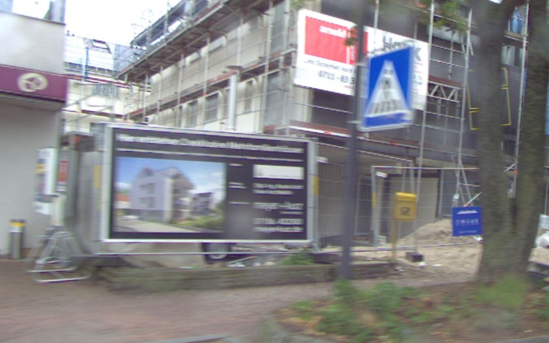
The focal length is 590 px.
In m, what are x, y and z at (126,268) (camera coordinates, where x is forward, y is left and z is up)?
(7.91, 1.97, -1.25)

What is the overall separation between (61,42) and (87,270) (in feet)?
15.8

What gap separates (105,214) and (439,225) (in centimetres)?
928

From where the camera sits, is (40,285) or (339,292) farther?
(40,285)

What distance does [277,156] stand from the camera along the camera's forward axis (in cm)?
952

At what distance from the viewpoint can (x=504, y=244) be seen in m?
7.10

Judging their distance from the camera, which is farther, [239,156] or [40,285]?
[239,156]

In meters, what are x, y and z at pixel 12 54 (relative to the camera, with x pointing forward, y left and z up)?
(11.21, 4.84, 2.06)

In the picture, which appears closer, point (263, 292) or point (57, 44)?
point (263, 292)

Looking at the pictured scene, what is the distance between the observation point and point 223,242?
10595 mm

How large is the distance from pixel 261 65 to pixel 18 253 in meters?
11.2

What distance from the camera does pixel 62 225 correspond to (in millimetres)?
9839

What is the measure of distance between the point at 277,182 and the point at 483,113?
3.47 m

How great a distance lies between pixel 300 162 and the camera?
9625 mm

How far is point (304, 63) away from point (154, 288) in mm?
9281

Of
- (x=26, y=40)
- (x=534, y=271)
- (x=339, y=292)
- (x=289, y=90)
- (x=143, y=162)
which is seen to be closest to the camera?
(x=339, y=292)

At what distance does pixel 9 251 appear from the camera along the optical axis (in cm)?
1061

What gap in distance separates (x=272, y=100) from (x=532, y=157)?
1289 cm

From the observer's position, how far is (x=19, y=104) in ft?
37.0

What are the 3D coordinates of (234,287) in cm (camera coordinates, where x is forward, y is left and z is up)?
(818, 57, -156)

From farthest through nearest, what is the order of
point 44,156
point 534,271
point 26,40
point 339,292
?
point 26,40 → point 44,156 → point 534,271 → point 339,292

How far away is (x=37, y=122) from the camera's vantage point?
1144cm

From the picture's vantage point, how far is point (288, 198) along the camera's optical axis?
372 inches
